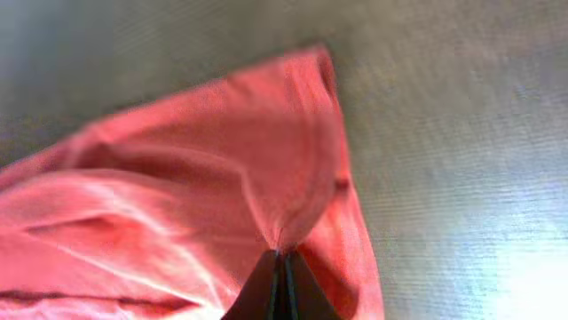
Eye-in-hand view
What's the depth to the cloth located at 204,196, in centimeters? 16.9 cm.
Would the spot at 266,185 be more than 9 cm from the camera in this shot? Yep.
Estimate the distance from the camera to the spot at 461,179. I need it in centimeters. 12.4 cm.
